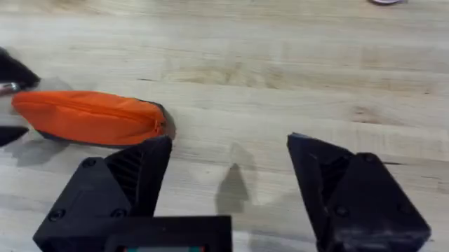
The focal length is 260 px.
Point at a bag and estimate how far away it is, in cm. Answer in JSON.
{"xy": [88, 117], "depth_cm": 35.4}
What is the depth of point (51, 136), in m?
0.45
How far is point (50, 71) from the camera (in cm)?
49.3
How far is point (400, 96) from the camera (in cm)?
39.2
